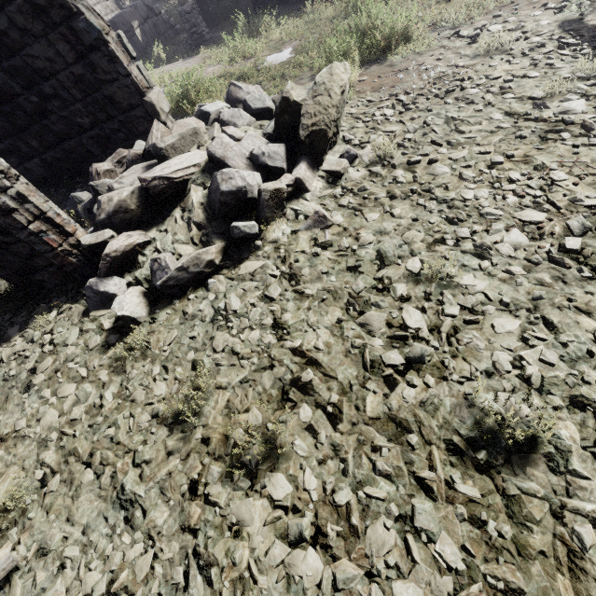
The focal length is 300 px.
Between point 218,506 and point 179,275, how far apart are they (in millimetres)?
2164

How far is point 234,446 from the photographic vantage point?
7.51 ft

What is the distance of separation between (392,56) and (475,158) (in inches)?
158

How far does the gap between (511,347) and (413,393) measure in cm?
77

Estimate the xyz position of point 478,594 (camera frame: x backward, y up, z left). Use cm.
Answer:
(-153, -153, -93)

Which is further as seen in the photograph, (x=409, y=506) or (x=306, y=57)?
(x=306, y=57)

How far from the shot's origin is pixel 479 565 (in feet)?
5.22

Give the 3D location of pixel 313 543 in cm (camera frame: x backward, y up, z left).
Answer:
(-183, -151, -10)

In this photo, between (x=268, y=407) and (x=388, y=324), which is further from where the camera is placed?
(x=388, y=324)

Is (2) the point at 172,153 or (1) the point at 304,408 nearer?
(1) the point at 304,408

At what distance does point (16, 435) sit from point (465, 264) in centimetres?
453

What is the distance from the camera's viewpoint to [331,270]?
300 centimetres

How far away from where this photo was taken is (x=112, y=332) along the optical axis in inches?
131

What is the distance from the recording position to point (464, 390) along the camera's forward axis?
2.08m

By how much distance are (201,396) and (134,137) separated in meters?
5.41

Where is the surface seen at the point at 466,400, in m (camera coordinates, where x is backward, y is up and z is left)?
(-2.04, -0.70, -1.16)

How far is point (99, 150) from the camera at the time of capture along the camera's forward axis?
581cm

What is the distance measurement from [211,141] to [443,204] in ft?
10.1

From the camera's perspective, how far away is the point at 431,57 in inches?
211

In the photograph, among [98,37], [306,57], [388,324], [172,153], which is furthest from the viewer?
[306,57]

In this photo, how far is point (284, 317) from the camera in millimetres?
2822

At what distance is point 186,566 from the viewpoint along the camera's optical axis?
1943 mm

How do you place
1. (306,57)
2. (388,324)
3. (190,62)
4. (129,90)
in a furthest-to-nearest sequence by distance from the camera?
(190,62), (306,57), (129,90), (388,324)
